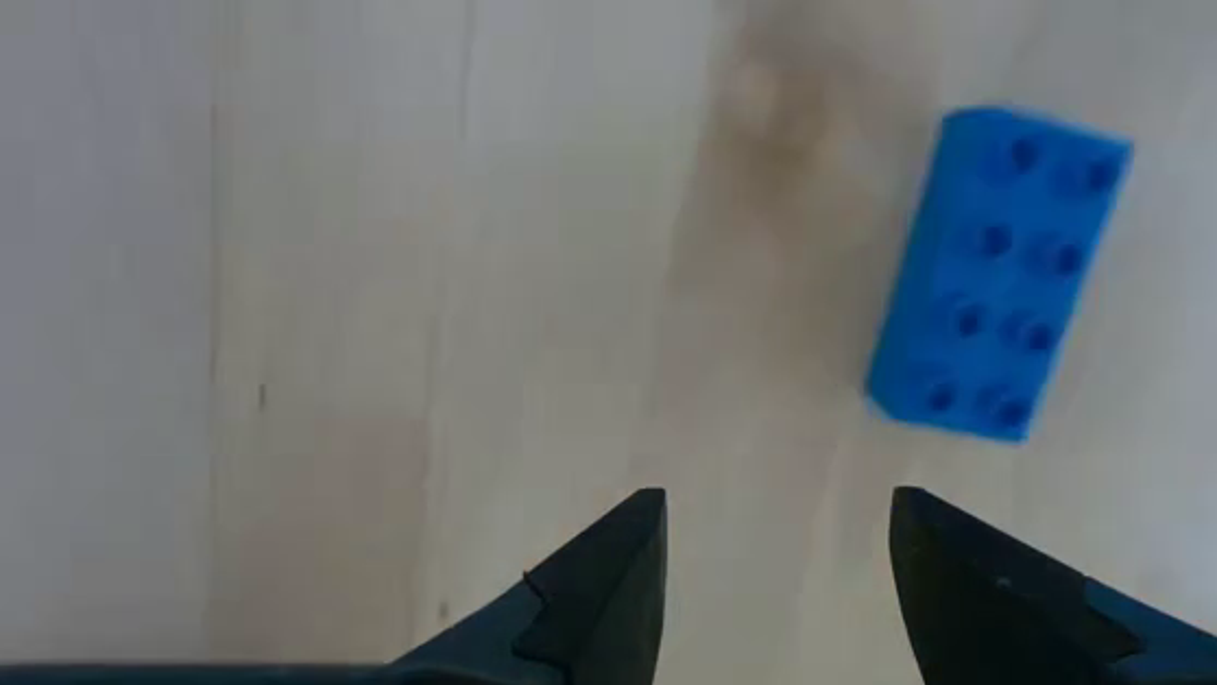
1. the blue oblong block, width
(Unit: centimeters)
3.7
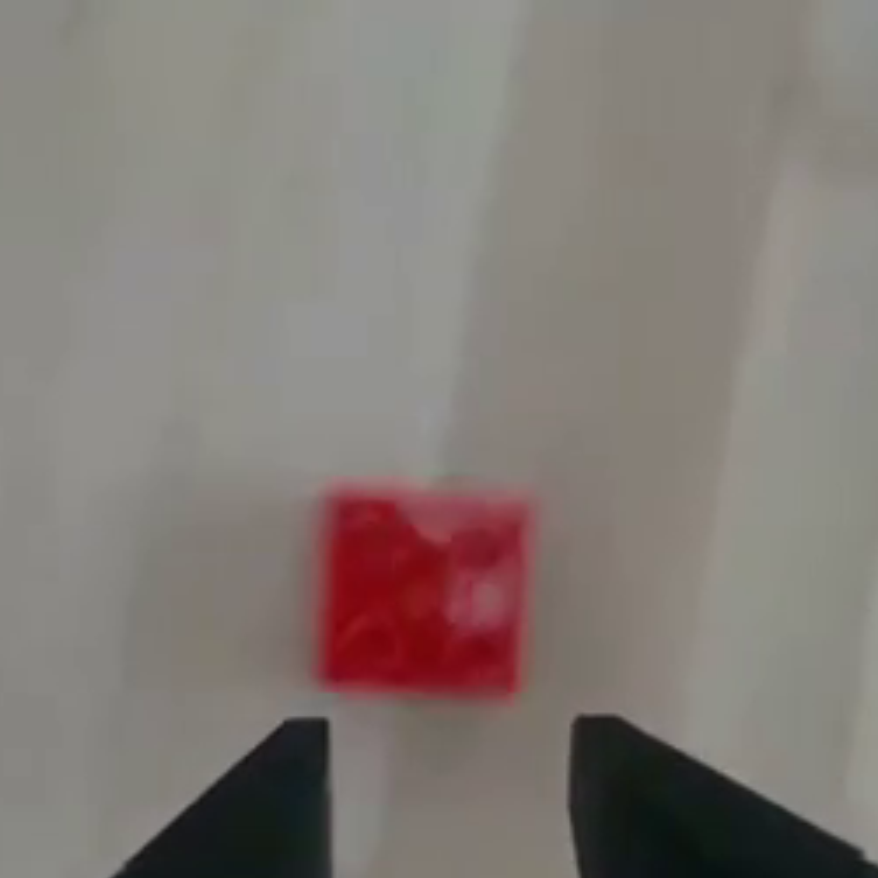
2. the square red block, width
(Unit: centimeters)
3.2
